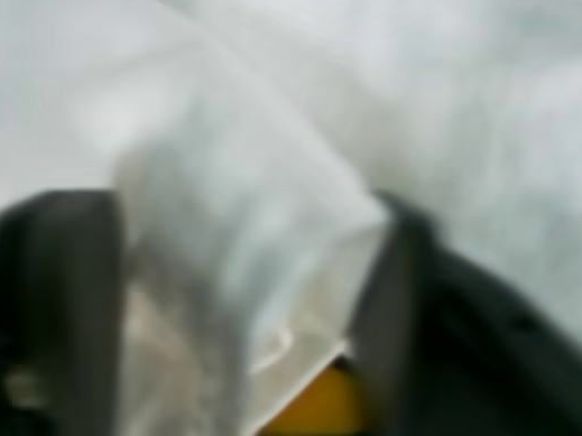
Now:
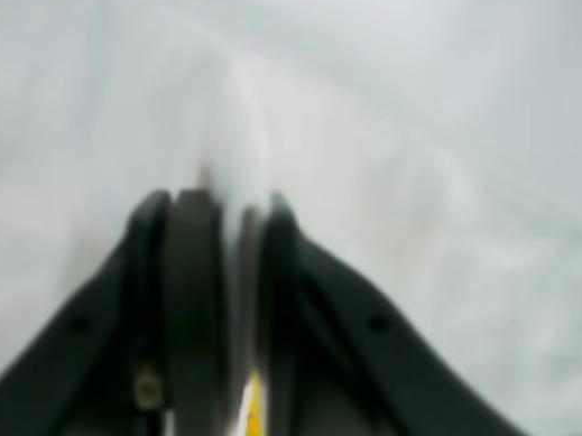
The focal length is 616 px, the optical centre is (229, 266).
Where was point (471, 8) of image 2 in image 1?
out of view
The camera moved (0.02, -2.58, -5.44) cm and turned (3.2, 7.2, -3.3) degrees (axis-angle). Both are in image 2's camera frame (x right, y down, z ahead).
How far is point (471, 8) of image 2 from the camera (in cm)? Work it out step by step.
Match in image 1: out of view, so can't triangulate
Depth ≈ 20.2 cm
